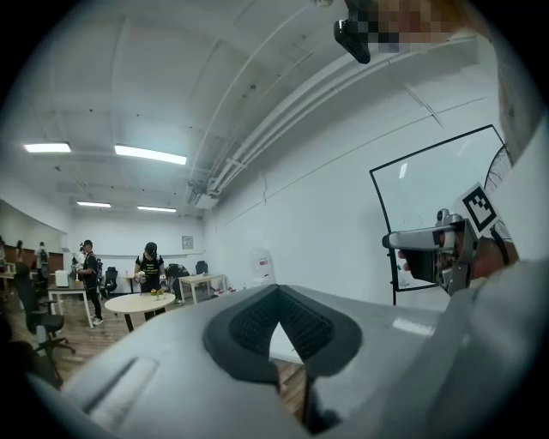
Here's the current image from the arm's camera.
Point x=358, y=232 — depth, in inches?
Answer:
Close to 44.1 in.
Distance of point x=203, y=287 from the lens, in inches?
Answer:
Its depth is about 170.5 in.
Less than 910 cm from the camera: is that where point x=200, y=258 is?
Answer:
yes
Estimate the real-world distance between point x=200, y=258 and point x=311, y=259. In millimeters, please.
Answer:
approx 5118 mm
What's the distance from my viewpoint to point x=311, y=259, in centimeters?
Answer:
Approximately 148.4 cm.
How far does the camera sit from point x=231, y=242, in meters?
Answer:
Depth: 3.069 m.
